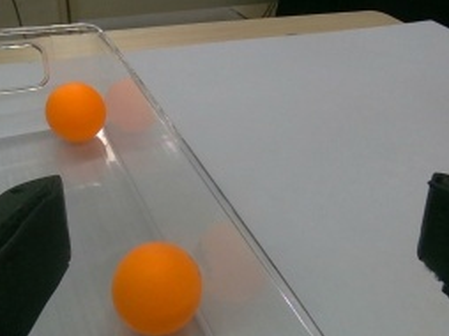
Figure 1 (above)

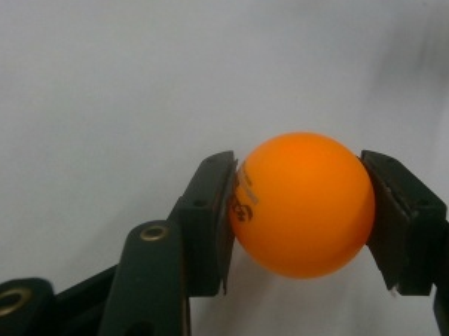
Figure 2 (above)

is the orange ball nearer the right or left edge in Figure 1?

left

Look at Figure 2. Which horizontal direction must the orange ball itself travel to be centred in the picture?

left

